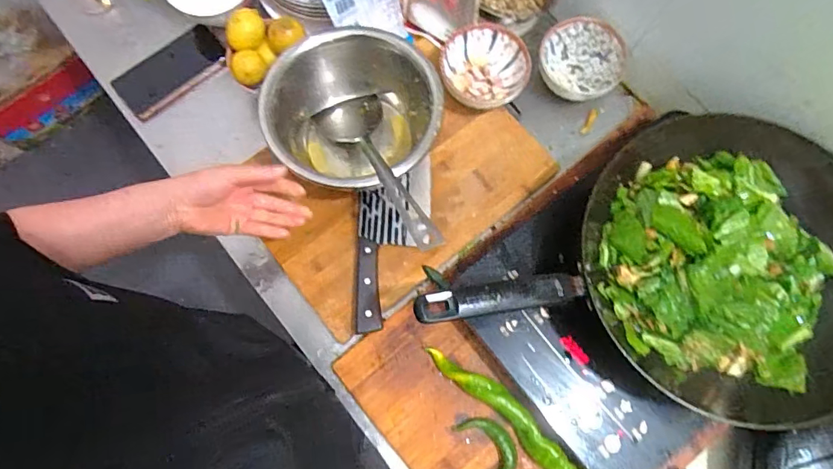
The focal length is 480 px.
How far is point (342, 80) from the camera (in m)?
0.555
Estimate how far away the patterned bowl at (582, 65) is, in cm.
68.4
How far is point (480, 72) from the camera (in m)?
0.628
